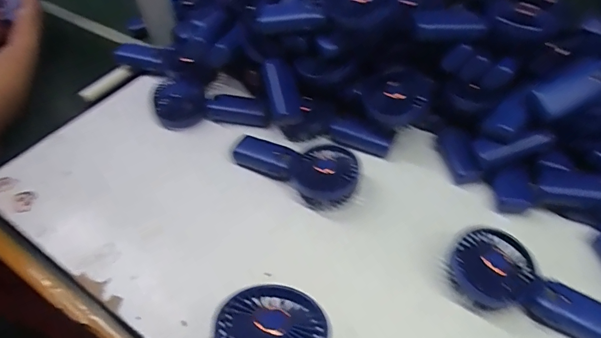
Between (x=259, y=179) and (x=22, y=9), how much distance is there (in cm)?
61.0

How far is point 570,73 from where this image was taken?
0.48m

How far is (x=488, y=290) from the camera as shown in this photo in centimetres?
44.1

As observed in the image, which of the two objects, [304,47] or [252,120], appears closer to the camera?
[304,47]

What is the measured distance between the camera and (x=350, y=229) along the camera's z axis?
51.9cm

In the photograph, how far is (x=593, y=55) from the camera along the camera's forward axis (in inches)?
19.11

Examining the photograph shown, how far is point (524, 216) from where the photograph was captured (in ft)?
1.72

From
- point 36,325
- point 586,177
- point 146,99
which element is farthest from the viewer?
point 36,325

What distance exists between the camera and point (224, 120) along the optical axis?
64.3 cm

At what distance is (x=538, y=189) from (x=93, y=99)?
705 mm

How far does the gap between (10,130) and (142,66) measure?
23.4 cm

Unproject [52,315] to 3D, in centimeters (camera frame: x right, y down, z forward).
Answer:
(-61.6, 36.4, 102.1)

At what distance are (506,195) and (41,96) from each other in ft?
2.41

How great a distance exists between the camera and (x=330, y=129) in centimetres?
59.9

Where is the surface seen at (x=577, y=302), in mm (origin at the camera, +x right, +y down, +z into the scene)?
(282, 136, 418)

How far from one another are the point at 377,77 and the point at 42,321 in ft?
3.29

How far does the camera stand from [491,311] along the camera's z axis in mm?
437

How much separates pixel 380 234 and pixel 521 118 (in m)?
0.22

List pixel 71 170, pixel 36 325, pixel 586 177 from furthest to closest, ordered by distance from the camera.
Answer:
pixel 36 325 → pixel 71 170 → pixel 586 177

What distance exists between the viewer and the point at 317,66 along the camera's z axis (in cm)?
54.9

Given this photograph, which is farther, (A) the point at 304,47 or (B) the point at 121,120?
(B) the point at 121,120

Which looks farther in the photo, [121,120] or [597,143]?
[121,120]

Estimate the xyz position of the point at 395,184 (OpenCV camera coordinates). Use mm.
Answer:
(129, 20, 558)
